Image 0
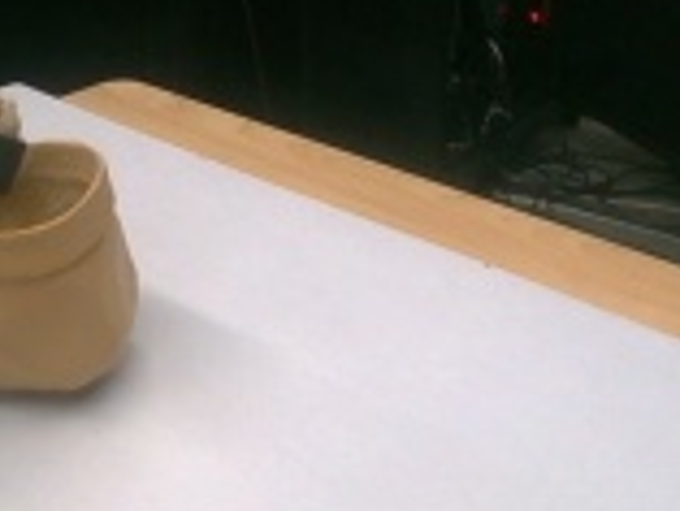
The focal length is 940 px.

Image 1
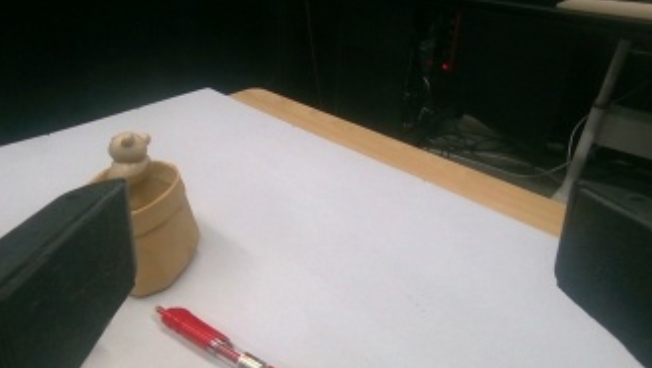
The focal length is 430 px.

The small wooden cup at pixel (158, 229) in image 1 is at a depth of 294 mm.
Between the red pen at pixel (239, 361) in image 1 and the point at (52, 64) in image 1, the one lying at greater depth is the point at (52, 64) in image 1.
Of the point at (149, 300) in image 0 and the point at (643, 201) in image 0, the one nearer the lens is the point at (149, 300) in image 0.
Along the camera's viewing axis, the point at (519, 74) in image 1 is 1784 mm out.
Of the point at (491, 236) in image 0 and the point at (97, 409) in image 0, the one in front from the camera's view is the point at (97, 409) in image 0.
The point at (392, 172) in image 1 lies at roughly 491 mm from the camera.
